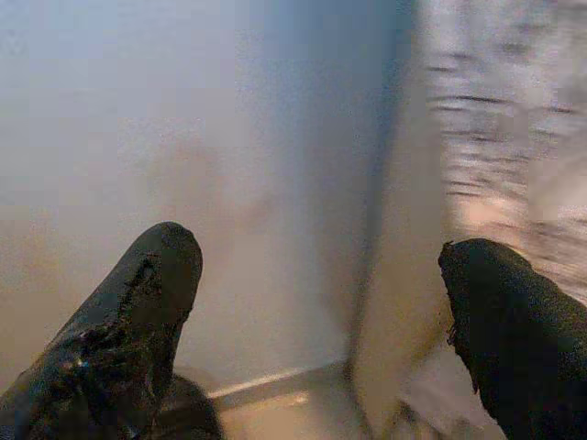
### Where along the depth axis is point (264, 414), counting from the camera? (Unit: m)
0.816 meters

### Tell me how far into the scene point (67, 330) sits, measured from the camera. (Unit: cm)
6.1 centimeters

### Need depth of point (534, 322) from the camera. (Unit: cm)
6.8 centimeters

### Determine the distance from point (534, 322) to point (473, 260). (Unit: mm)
22 millimeters

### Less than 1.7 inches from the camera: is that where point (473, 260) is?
nope

